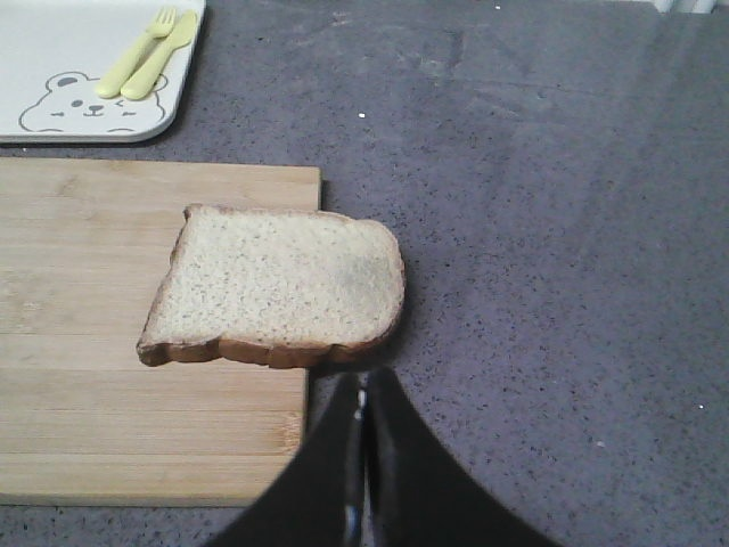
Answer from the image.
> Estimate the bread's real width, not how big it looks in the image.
Roughly 5 inches.
